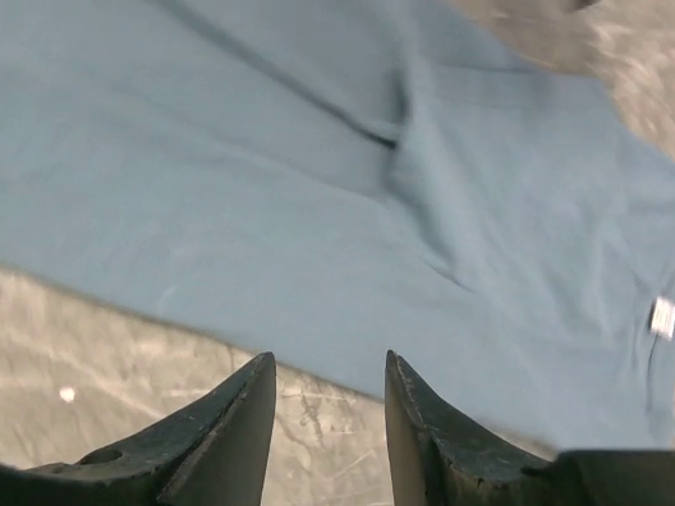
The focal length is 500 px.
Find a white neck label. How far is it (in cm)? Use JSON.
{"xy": [662, 316], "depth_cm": 40.6}
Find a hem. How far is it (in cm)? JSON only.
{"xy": [312, 366], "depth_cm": 31.7}
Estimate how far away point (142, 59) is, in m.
0.288
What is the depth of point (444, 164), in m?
0.345
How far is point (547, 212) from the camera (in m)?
0.372
